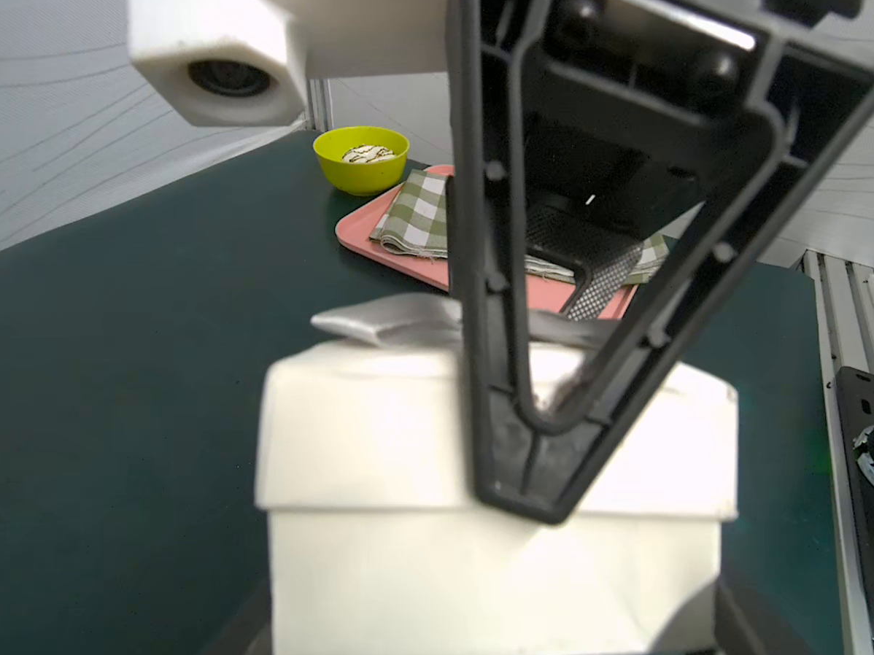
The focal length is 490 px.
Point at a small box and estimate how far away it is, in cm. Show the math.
Location: (415, 578)
Edge pixels: (259, 506), (735, 506)
Apparent size = 735 - 259 = 476 px
Real size: about 7.4 cm
Depth = focal length * real size / apparent size = 490 * 7.4 / 476 = 7.6 cm
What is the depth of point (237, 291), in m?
0.444
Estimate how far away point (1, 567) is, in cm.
25.6
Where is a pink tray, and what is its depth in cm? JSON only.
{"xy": [400, 262], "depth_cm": 48.7}
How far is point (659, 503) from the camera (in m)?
0.078
